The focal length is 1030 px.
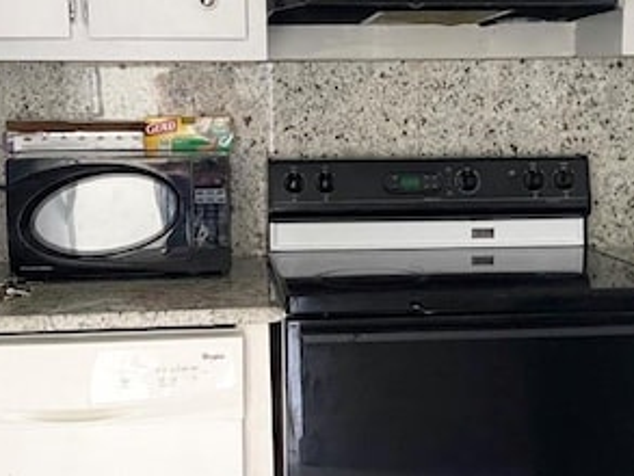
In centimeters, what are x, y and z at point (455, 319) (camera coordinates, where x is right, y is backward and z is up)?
(26, -190, -15)

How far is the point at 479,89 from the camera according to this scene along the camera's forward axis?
2.49 metres

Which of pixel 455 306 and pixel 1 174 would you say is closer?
pixel 455 306

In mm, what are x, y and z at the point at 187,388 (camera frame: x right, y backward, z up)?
(-236, -1879, -273)

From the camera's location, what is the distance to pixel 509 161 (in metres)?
2.41

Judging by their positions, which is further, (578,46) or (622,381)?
(578,46)

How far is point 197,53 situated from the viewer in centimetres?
214

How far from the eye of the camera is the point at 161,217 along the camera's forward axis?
7.04 ft

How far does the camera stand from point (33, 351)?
1.84 meters

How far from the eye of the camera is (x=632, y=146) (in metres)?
2.54

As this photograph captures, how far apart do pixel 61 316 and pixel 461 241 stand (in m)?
0.97

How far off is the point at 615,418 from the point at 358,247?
0.72 metres

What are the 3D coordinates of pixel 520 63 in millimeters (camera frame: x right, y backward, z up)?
(493, -2493, 423)

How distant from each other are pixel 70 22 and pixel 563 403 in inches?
48.5

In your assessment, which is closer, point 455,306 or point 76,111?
point 455,306

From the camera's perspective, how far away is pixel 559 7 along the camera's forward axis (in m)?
2.19

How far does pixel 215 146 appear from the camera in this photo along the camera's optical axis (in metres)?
2.30

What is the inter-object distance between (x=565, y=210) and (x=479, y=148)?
257 mm

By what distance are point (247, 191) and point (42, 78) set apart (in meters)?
0.54

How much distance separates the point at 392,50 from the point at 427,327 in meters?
0.83

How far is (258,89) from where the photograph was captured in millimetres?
2430
